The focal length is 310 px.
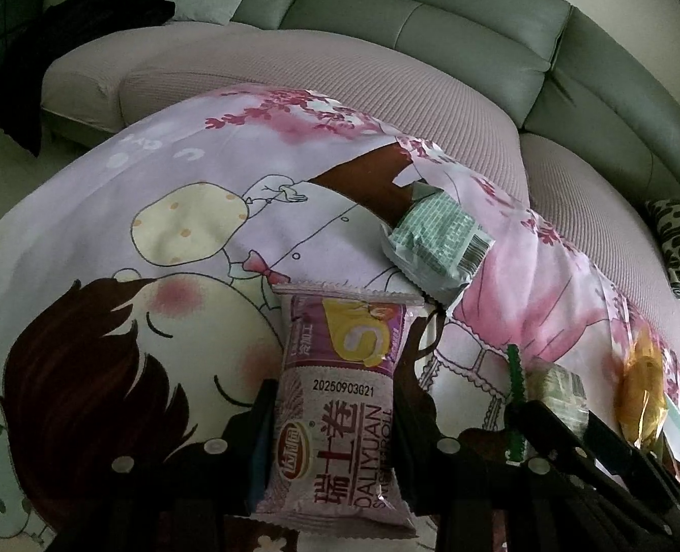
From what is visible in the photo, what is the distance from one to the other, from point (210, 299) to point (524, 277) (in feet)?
0.70

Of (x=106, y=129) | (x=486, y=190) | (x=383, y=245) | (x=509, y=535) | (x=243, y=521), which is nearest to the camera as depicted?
(x=509, y=535)

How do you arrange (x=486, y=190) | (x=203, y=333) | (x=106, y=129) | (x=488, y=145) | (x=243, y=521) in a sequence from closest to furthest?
1. (x=243, y=521)
2. (x=203, y=333)
3. (x=486, y=190)
4. (x=488, y=145)
5. (x=106, y=129)

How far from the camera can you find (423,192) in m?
0.19

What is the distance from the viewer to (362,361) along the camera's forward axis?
0.10 meters

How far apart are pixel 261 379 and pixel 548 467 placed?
0.11 metres

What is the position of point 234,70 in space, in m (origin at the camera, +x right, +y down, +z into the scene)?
(-0.160, -0.332, 0.397)

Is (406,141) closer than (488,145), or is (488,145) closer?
(406,141)

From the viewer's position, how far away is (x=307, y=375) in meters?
0.10

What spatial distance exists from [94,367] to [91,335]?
1.6cm

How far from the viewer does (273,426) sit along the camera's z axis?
9.1 cm

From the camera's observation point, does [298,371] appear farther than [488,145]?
No

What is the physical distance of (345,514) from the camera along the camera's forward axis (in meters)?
0.07

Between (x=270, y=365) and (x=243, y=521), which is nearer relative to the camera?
(x=243, y=521)

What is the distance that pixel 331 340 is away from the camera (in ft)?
0.34

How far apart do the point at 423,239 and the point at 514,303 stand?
0.300 feet

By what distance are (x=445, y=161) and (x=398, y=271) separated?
176mm

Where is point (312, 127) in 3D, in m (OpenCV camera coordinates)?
(-0.023, -0.131, 0.253)

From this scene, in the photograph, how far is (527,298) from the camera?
19.9 centimetres

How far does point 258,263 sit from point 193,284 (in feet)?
0.11

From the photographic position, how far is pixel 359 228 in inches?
7.14

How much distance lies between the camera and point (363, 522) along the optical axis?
7.6 centimetres

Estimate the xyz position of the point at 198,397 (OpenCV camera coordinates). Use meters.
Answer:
(-0.058, 0.048, 0.111)
